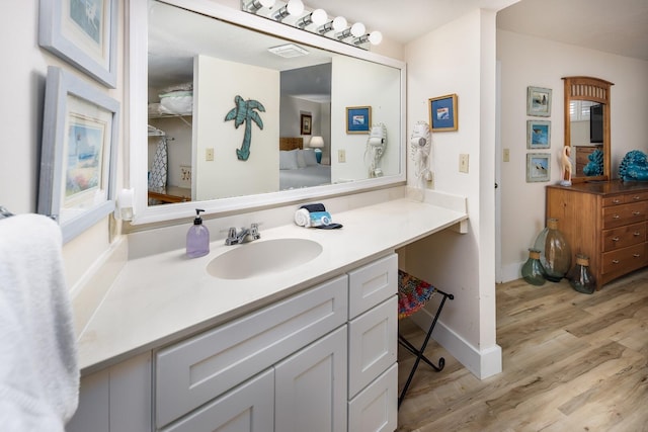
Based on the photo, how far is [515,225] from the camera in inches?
115

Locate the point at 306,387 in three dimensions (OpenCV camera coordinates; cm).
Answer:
(-5, 51, 99)

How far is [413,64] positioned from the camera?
2.10 m

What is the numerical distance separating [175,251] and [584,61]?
3.86m

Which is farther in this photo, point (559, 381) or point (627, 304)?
point (627, 304)

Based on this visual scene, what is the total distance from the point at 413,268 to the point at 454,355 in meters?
0.60

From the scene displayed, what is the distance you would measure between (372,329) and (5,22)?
1214 mm

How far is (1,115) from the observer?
0.49m

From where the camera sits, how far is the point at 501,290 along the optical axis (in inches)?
110

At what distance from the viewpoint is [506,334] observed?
85.0 inches

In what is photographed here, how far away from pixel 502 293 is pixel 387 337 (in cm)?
189

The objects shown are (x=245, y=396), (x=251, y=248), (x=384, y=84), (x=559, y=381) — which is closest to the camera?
(x=245, y=396)

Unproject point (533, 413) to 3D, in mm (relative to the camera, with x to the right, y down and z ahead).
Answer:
(963, 909, 1520)

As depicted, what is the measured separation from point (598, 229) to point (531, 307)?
92 centimetres

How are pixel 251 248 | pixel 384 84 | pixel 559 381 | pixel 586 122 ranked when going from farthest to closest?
1. pixel 586 122
2. pixel 384 84
3. pixel 559 381
4. pixel 251 248

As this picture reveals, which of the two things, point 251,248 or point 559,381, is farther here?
point 559,381

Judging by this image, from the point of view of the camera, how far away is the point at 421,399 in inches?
64.2

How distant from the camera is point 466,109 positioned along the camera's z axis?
5.73ft

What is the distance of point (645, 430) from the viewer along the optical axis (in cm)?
142

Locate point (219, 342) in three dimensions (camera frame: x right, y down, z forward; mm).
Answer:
(-245, 296, 771)

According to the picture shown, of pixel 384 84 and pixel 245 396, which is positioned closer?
pixel 245 396

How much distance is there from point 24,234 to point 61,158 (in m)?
0.31

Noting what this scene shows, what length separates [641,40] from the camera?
114 inches
